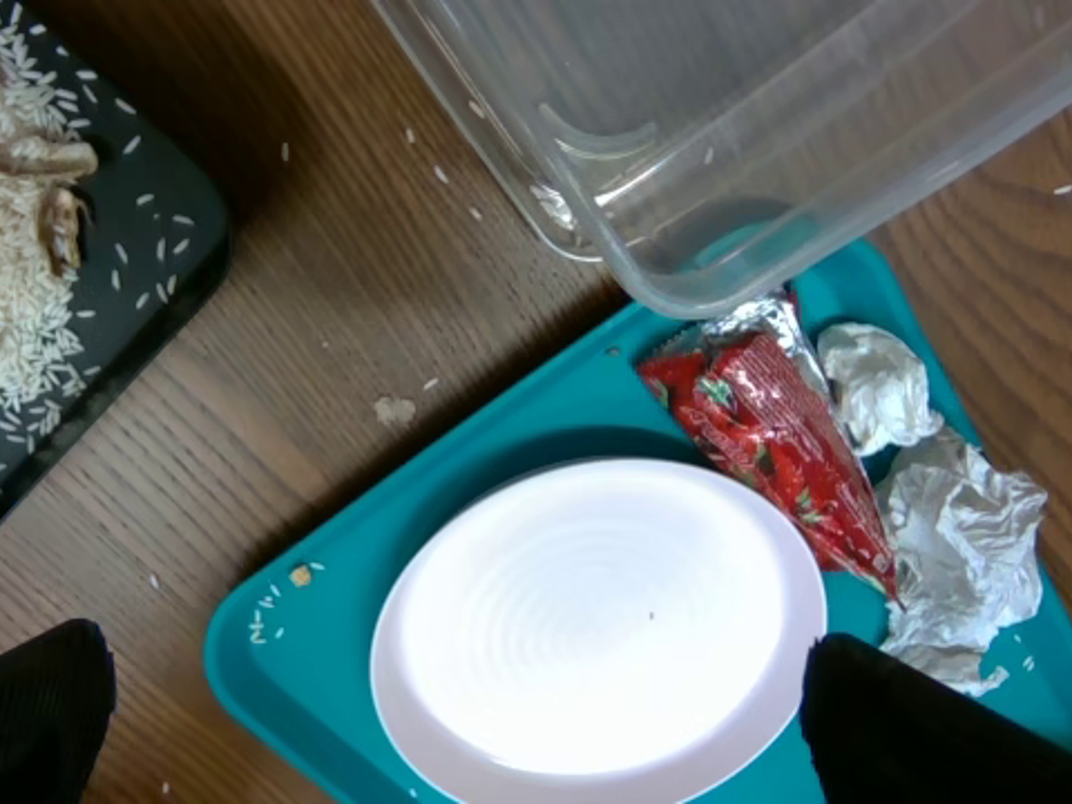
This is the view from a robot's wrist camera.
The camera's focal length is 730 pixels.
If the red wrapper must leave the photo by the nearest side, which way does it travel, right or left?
right
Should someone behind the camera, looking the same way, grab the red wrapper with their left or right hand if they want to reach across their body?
left
